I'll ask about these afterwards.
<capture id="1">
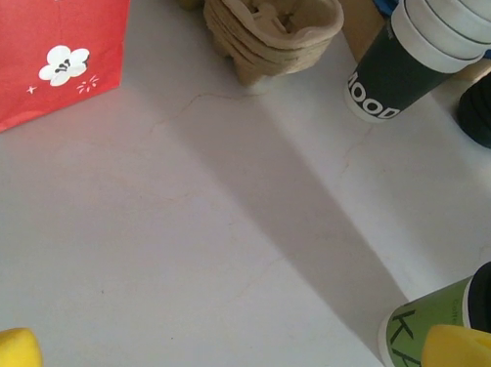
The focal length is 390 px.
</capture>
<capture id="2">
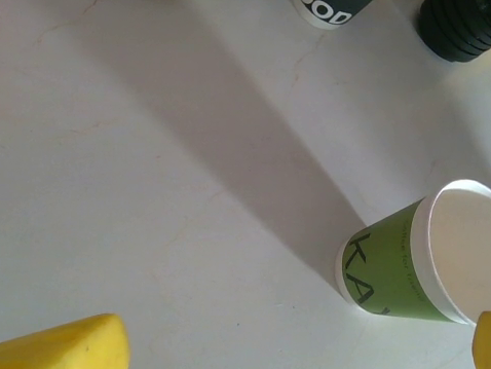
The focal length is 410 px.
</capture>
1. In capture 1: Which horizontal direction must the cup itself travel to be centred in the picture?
left
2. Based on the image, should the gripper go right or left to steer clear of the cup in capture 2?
left
